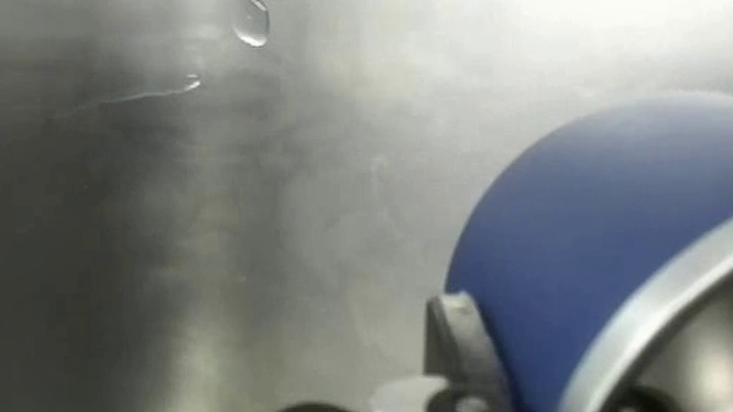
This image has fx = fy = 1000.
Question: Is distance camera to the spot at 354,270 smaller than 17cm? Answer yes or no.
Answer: No.

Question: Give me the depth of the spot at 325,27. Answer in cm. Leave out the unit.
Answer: 34.1

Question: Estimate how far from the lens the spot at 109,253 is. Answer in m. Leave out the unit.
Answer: 0.364

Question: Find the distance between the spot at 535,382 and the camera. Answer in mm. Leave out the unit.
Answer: 135

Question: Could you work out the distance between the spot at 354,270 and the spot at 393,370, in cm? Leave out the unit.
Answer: 3.8

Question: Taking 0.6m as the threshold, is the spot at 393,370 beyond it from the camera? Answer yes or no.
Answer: No.

